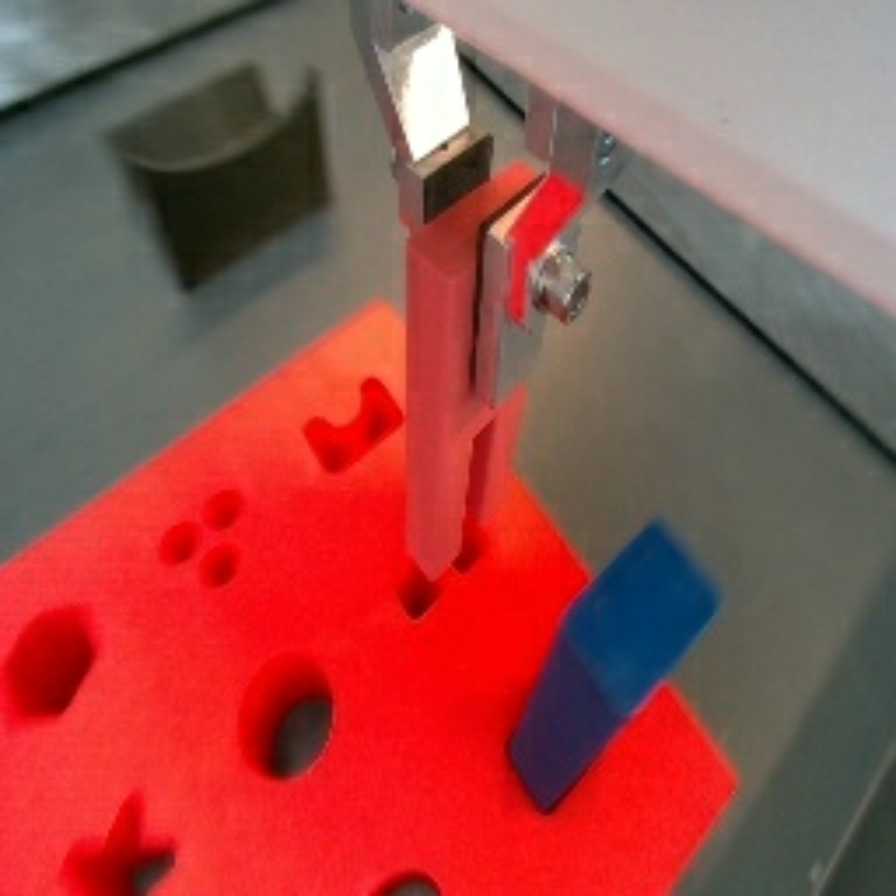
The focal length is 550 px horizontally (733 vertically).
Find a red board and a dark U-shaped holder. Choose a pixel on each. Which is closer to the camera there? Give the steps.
Red board: at (155, 645), depth: about 21.4 cm
Dark U-shaped holder: at (222, 173), depth: about 33.8 cm
Comparison: 21.4 < 33.8
Answer: red board
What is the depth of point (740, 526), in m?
0.296
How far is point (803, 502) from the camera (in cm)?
30.2
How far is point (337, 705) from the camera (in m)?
0.206
